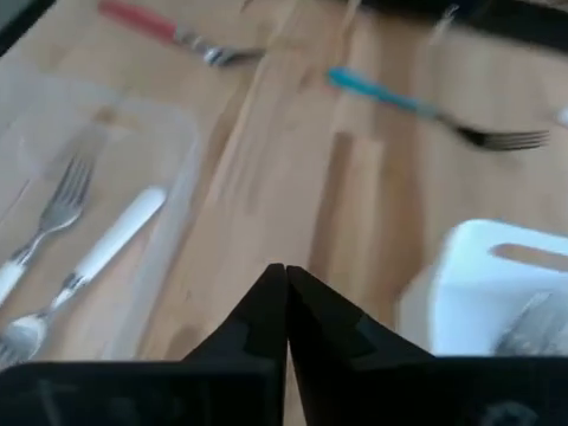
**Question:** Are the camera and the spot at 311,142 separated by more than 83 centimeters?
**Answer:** no

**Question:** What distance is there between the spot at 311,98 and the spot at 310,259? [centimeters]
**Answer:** approx 17.0 centimeters

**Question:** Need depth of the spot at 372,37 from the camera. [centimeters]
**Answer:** It's roughly 44.4 centimeters from the lens.

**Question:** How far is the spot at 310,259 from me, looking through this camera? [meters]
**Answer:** That's 0.285 meters.

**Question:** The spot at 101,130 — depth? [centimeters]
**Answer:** I'd say 30.9 centimeters.

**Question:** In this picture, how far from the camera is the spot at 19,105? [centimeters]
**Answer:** About 30.8 centimeters.

